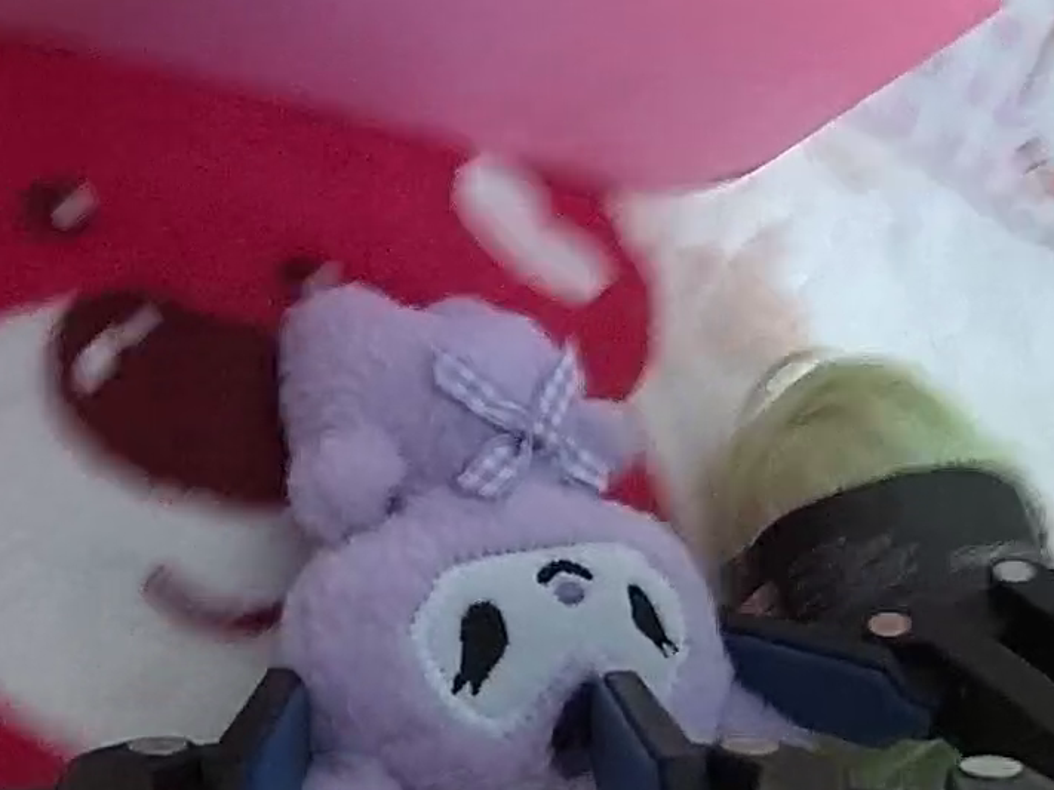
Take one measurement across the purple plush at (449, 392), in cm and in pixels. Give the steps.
Actual size ≈ 5.0 cm
Edges: (283, 424), (578, 368)
Size in the image = √((578 − 283)² + (424 − 368)²) = 300 px
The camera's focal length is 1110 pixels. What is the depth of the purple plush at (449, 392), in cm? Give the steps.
Distance from the camera = focal length × actual size ÷ size in the image = 1110 × 5.0 ÷ 300 = 18.5 cm
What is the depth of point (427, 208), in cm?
24.1
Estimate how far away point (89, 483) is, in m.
0.171
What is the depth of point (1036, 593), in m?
0.170
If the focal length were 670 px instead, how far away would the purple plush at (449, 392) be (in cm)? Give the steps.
Distance from the camera = focal length × actual size ÷ size in the image = 670 × 5.0 ÷ 300 = 11.2 cm
